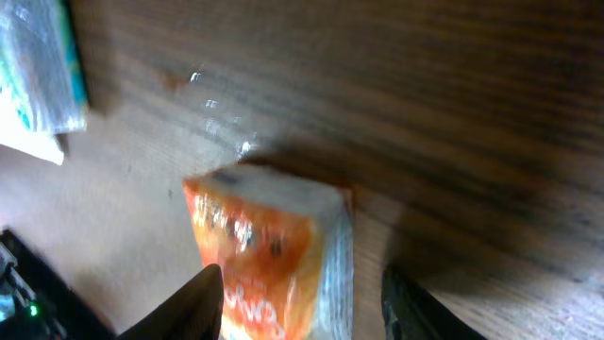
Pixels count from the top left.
- the surface at (424, 171) observed depth: 8 centimetres.
- distance camera to the surface at (288, 305): 8 centimetres.
- the surface at (570, 172) depth from viewpoint: 6 centimetres.
- estimated depth of the surface at (476, 261): 8 centimetres.
- the surface at (478, 264) depth (from camera): 8 centimetres.
